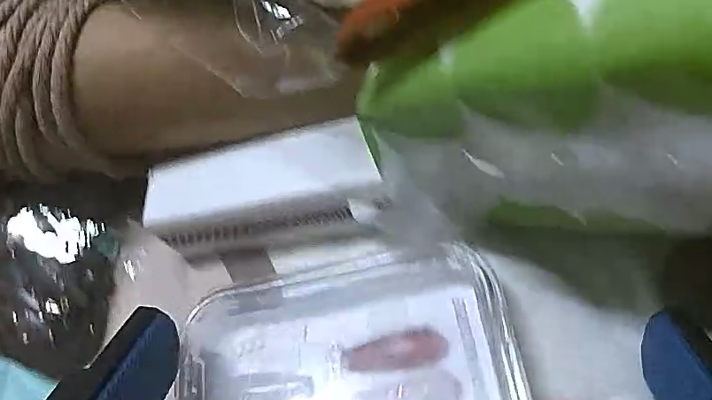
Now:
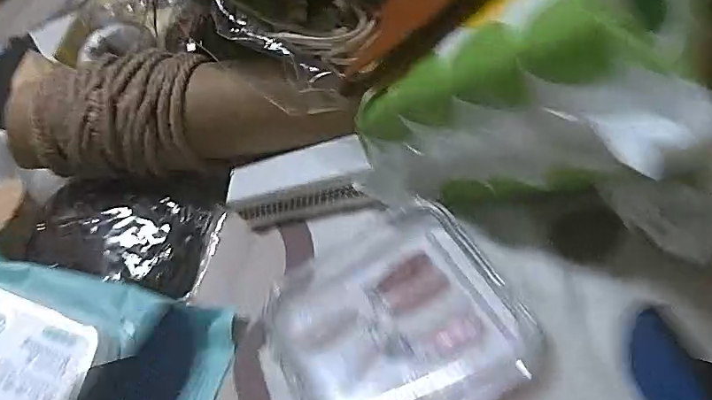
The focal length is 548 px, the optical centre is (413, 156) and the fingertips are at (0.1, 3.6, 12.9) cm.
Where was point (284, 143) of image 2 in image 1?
[228, 132]
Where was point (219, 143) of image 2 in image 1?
[128, 131]
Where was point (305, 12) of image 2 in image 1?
out of view
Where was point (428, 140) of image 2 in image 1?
[503, 144]
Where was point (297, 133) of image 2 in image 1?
[249, 116]
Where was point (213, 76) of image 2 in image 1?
[118, 25]
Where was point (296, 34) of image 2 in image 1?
out of view
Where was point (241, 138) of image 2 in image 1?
[163, 124]
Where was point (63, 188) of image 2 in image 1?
out of view
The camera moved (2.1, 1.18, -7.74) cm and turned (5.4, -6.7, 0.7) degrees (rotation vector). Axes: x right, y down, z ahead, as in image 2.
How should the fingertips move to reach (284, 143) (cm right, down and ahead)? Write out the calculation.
Match in image 1: (228, 132)
Lens distortion: small
Without the rotation = (228, 132) rotated by (-5.4, 6.7, -0.7) degrees = (297, 185)
Disparity in y = 185 − 143 = 42 px
Pixels from centre = 185 − 156 = 29 px
Depth = (focal length × move down − pixels from centre × move ahead) ÷ disparity = (548 × 1.18 − 29 × (-7.74)) ÷ 42 = (646.64 − (-224.46)) ÷ 42 = 871.1 ÷ 42 = 20.7 cm
Right of the camera = (x − centre x) × depth ÷ focal length = (284 − 413) × 20.7 ÷ 548 = -4.9 cm
Down from the camera = (y − centre y) × depth ÷ focal length = (143 − 156) × 20.7 ÷ 548 = -0.5 cm
From the fingertips = (right, down, depth) − fingertips = (-4.9, -0.5, 20.7) − (0.1, 3.6, 12.9) = (-5.0, -4.1, 7.8) cm
Would closing now pinch that exact spot? no
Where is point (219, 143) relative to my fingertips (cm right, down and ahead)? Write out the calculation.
Match in image 1: (128, 131)
Lens distortion: significant, but it mostly cancels in the depth
Without the rotation = (128, 131) rotated by (-5.4, 6.7, -0.7) degrees = (205, 186)
Disparity in y = 186 − 143 = 43 px
Pixels from centre = 186 − 156 = 30 px
Depth = (focal length × move down − pixels from centre × move ahead) ÷ disparity = (548 × 1.18 − 30 × (-7.74)) ÷ 43 = (646.64 − (-232.2)) ÷ 43 = 878.84 ÷ 43 = 20.4 cm
Right of the camera ≈ -7.6 cm
Down from the camera ≈ -0.5 cm
From the fingertips = (right, down, depth) − fingertips = (-7.6, -0.5, 20.4) − (0.1, 3.6, 12.9) = (-7.7, -4.1, 7.5) cm
Would closing now pinch that exact spot? no
